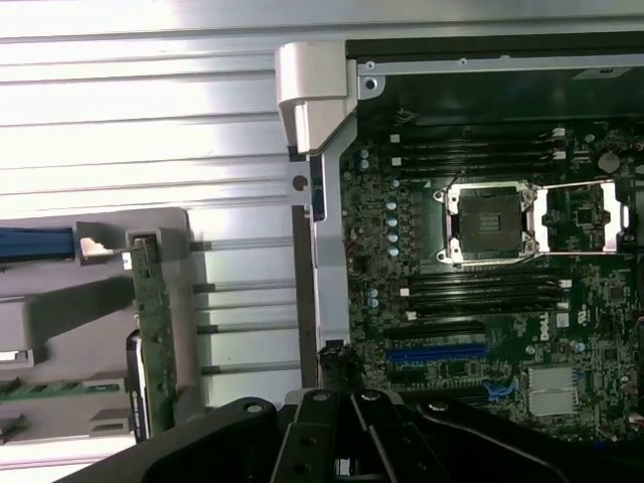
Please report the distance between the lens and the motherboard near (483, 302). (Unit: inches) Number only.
14.3
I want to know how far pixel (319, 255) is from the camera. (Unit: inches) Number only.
8.5
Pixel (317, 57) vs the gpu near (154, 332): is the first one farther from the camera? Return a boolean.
false
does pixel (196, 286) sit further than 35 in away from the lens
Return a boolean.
false
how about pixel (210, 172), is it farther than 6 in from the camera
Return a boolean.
true
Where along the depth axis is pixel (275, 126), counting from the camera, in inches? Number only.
14.7
